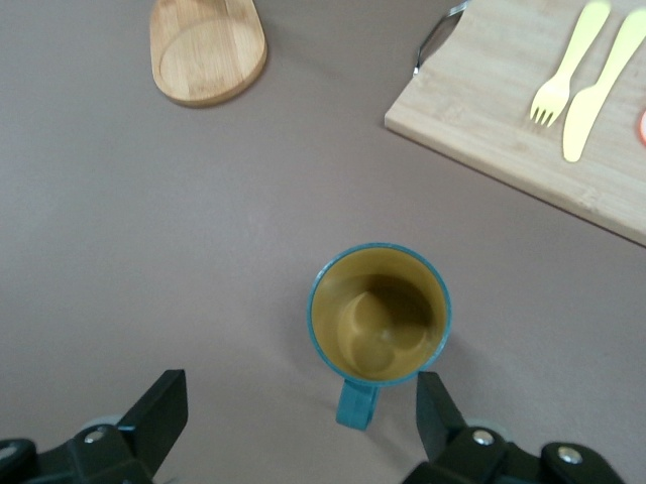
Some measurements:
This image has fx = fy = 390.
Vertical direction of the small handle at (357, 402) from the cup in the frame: down
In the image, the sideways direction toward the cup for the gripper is right.
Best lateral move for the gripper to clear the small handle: left.
